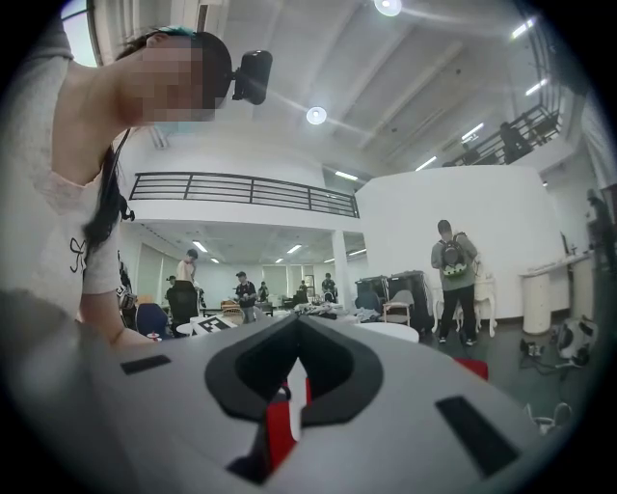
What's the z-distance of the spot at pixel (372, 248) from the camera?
3.5 m
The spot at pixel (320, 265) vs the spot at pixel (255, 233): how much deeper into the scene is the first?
2.6 m
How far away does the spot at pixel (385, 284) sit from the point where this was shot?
2.6 m
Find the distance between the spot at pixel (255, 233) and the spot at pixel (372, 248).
3.1 m
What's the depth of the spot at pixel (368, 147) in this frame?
4.4 m
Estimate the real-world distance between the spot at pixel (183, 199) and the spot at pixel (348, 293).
4.3 m
